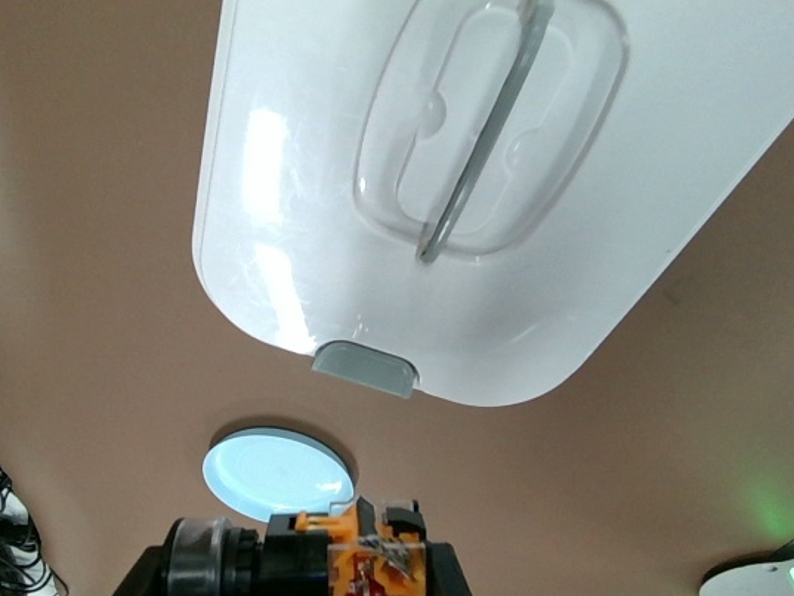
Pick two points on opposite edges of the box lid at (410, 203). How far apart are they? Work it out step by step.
Physical span: about 25.1 cm
Edges: (197, 203), (720, 203)
Apparent span = 720 - 197 = 523 px
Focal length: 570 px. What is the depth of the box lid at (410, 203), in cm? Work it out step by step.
Depth = focal length * physical span / apparent span = 570 * 25.1 / 523 = 27.4 cm
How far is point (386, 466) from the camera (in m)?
0.668
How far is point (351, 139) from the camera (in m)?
0.263
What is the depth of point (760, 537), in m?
0.664
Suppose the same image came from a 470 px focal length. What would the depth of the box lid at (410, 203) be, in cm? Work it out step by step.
Depth = focal length * physical span / apparent span = 470 * 25.1 / 523 = 22.6 cm
